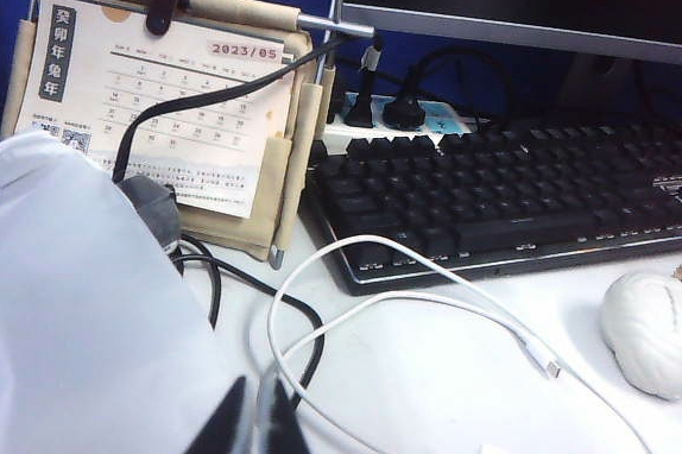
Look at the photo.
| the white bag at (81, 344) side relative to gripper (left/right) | left |
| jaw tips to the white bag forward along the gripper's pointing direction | 94mm |
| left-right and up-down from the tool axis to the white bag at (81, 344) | left 86mm, down 90mm |
